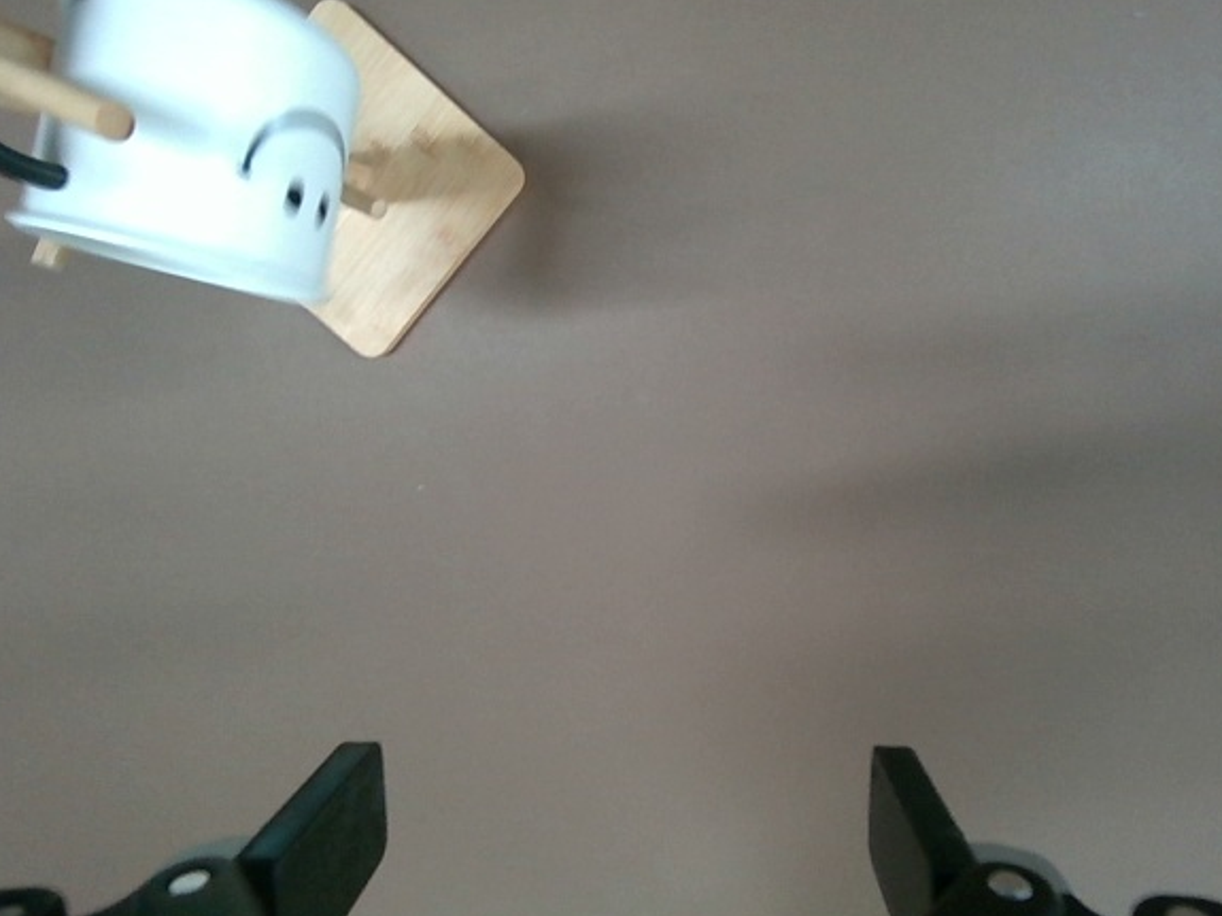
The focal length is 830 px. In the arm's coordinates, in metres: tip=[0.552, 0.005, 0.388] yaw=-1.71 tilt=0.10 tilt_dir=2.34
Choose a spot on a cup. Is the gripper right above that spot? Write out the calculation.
Cup: at (222, 188)
Where the gripper would land: (702, 471)
Error right in the picture ≈ -0.134 m
Error up in the picture ≈ 0.138 m
Picture right, in the arm's axes = (cos(yaw), sin(yaw)) = (cos(-1.71), sin(-1.71)) = (-0.139, -0.990)
Picture up, in the arm's axes = (-sin(yaw), cos(yaw)) = (0.990, -0.139)
Move = error right · picture right + error up · picture up = -0.134 · (-0.139, -0.990) + 0.138 · (0.990, -0.139) = (0.155, 0.113) m
Goal = tip + move = (0.552, 0.005) + (0.155, 0.113) = (0.707, 0.118) m
Distance to move = √(0.155² + 0.113²) = 0.192 m
Lined up (within 0.02 m)? 0.192 ≥ 0.02, so no
